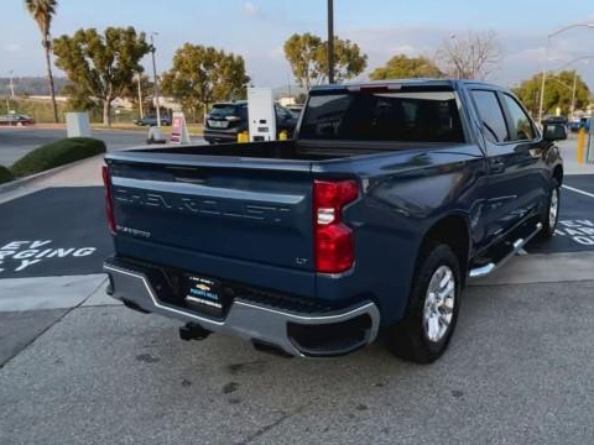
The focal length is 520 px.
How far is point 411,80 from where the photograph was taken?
13.4ft

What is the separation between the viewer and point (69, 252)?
20.9ft

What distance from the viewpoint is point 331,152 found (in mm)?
4537

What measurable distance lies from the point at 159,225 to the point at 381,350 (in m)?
1.74

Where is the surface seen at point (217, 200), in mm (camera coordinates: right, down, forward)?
(-414, -113, 2747)

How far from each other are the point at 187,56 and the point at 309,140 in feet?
163

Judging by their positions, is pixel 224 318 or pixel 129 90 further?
pixel 129 90

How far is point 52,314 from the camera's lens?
4.53 metres

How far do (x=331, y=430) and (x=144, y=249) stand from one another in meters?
1.54

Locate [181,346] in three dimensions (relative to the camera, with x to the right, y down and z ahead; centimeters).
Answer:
(-84, 90, 384)

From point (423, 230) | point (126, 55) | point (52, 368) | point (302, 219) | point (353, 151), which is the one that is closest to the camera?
point (302, 219)

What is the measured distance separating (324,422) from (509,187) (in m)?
2.67

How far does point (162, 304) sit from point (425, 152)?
1804 mm

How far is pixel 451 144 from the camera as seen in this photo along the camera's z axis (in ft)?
12.6

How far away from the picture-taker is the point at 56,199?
9.75 metres

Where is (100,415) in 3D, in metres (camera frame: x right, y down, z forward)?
(-1.10, 1.09, 3.01)

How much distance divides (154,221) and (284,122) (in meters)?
16.4

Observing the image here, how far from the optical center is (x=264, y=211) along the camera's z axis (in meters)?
2.59

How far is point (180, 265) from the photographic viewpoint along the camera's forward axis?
307 centimetres

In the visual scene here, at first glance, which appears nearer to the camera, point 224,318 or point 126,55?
point 224,318

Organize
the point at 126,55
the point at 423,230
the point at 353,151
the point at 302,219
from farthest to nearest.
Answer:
the point at 126,55 > the point at 353,151 > the point at 423,230 > the point at 302,219

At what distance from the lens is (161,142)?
69.6 ft

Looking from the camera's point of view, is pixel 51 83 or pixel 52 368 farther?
pixel 51 83
